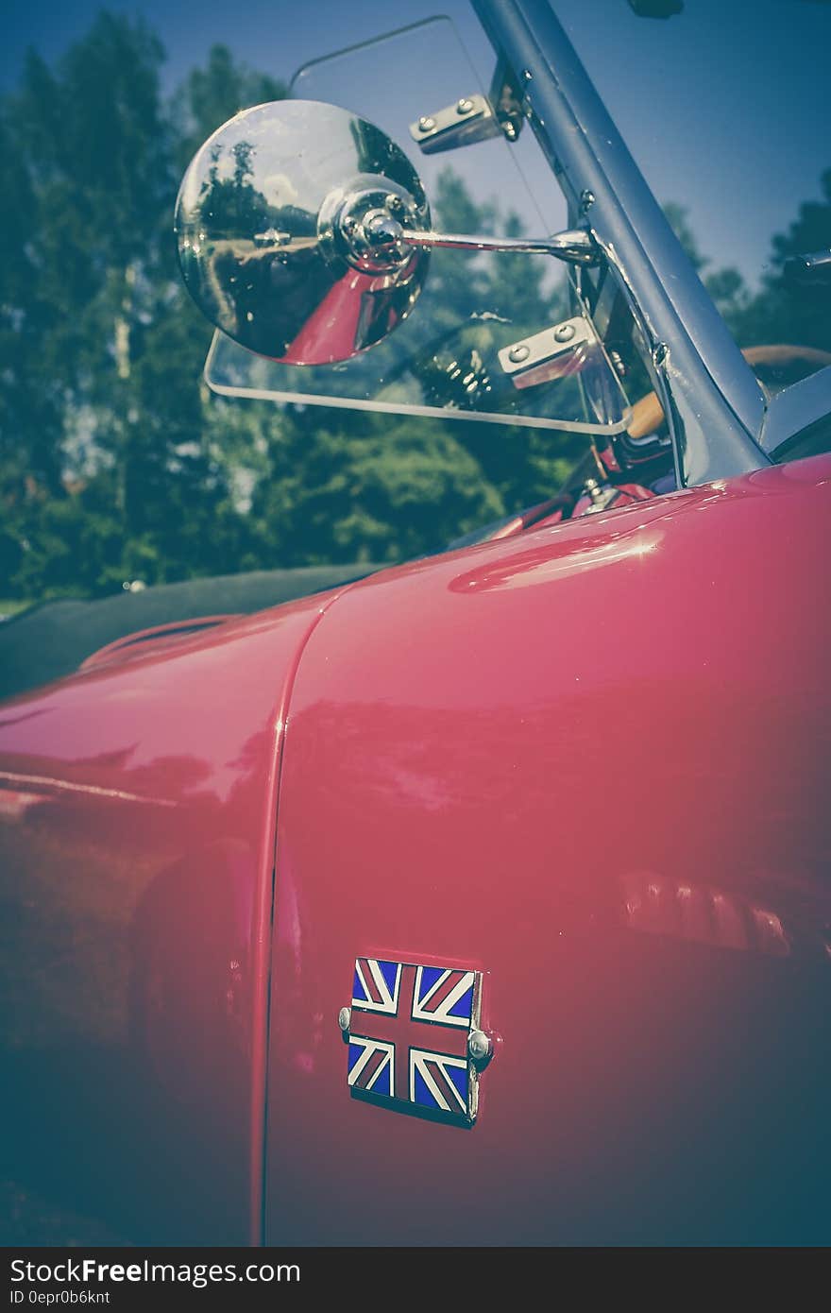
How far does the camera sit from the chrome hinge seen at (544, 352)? 55.8 cm
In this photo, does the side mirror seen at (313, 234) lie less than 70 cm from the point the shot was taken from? yes
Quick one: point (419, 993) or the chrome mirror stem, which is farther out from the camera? the chrome mirror stem
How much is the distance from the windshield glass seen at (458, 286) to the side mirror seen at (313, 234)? 14.8 cm
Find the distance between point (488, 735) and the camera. 40.6 cm
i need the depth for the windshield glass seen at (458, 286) 64.6 cm
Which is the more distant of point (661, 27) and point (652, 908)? point (661, 27)
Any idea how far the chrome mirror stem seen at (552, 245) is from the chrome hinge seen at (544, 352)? 5.4 cm
